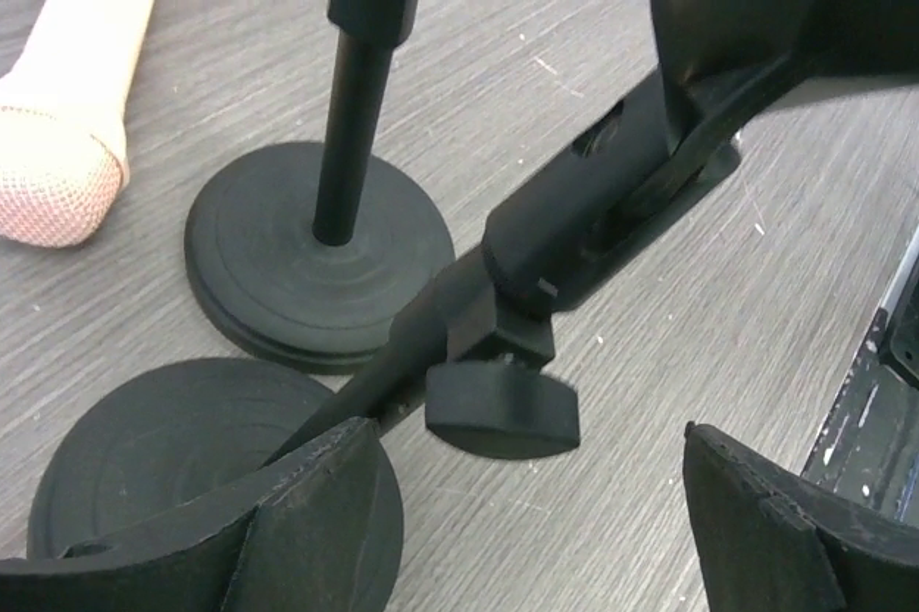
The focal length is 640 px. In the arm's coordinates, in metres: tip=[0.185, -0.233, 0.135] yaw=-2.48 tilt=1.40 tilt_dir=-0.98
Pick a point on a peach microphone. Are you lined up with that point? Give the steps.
Peach microphone: at (43, 161)
Where the gripper would land, going straight down: (528, 433)
Error right in the image: about -0.148 m
Error up in the image: about 0.104 m
Image right, in the arm's axes = (cos(yaw), sin(yaw)) = (cos(-2.48), sin(-2.48)) = (-0.789, -0.614)
Image up, in the arm's axes = (-sin(yaw), cos(yaw)) = (0.614, -0.789)
Move = error right * image right + error up * image up = -0.148 * (-0.789, -0.614) + 0.104 * (0.614, -0.789) = (0.181, 0.009) m
New position = tip + move = (0.185, -0.233) + (0.181, 0.009) = (0.366, -0.224) m
Distance to move = sqrt(0.181^2 + 0.009^2) = 0.181 m
Lined up (within 0.02 m)? 0.181 >= 0.02, so no
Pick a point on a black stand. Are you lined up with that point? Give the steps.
Black stand: at (316, 231)
Where the gripper would land, going straight down: (528, 433)
Error right in the image: about -0.060 m
Error up in the image: about 0.119 m
Image right, in the arm's axes = (cos(yaw), sin(yaw)) = (cos(-2.48), sin(-2.48)) = (-0.789, -0.614)
Image up, in the arm's axes = (-sin(yaw), cos(yaw)) = (0.614, -0.789)
Move = error right * image right + error up * image up = -0.060 * (-0.789, -0.614) + 0.119 * (0.614, -0.789) = (0.120, -0.057) m
New position = tip + move = (0.185, -0.233) + (0.120, -0.057) = (0.305, -0.290) m
Distance to move = sqrt(0.120^2 + (-0.057)^2) = 0.133 m
Lined up (within 0.02 m)? 0.133 >= 0.02, so no
